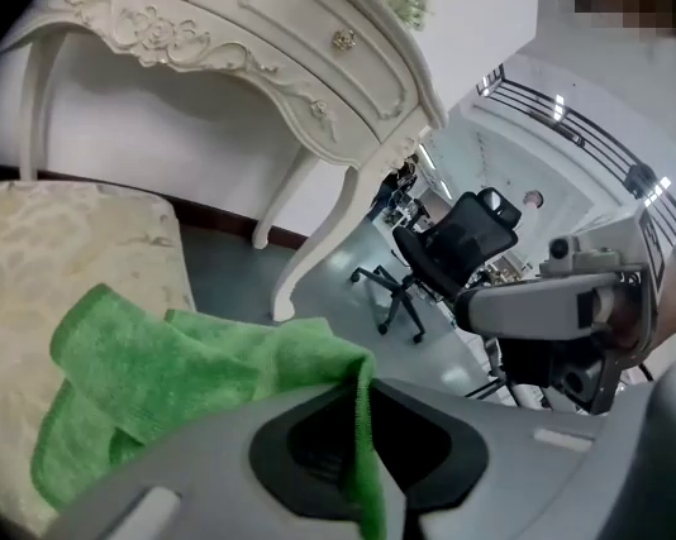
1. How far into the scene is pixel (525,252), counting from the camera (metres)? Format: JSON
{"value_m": 3.25}
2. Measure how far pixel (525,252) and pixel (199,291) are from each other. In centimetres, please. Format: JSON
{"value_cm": 554}
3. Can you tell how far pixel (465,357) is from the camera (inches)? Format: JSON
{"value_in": 63}
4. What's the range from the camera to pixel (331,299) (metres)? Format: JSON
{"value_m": 0.97}
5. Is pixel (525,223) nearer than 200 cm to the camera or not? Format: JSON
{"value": false}
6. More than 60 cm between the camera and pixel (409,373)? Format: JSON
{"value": true}
